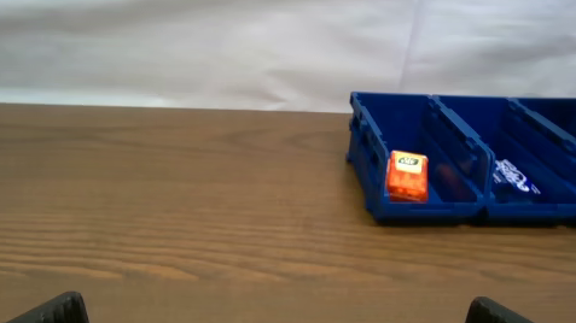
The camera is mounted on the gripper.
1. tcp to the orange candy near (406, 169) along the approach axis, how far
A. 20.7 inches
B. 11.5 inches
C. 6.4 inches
B
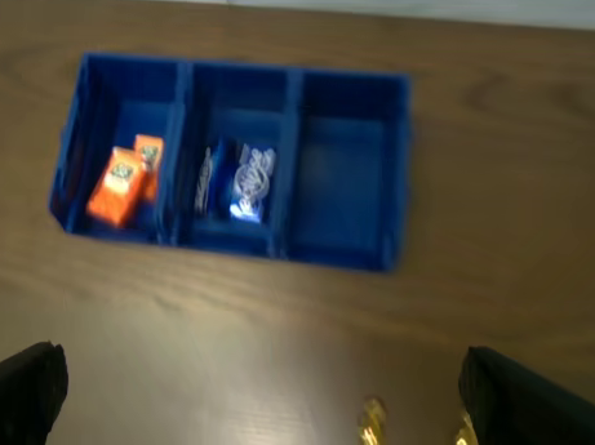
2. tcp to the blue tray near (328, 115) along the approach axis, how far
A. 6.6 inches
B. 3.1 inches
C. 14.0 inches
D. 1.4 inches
C
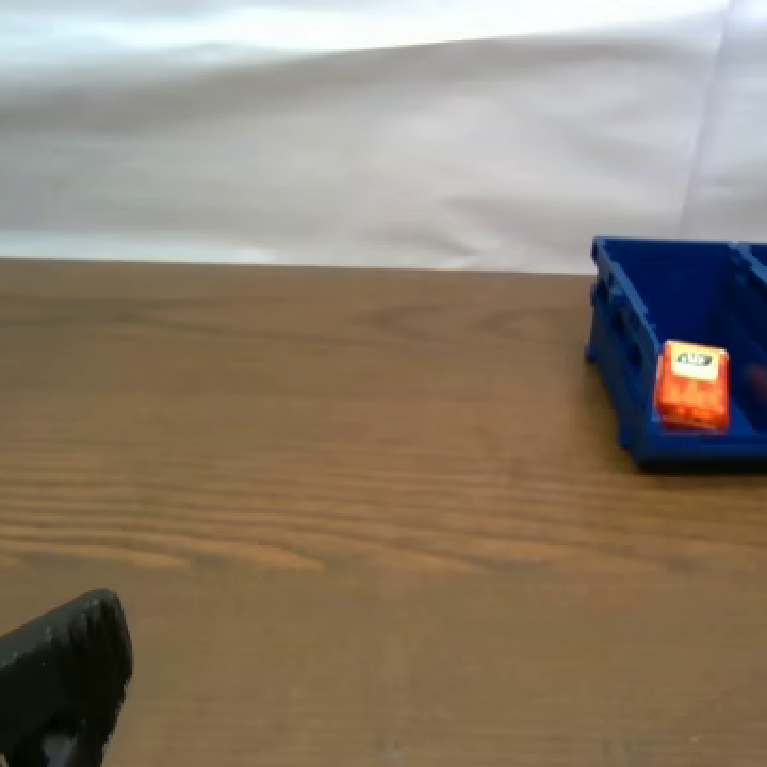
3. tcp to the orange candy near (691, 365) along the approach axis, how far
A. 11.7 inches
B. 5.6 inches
A
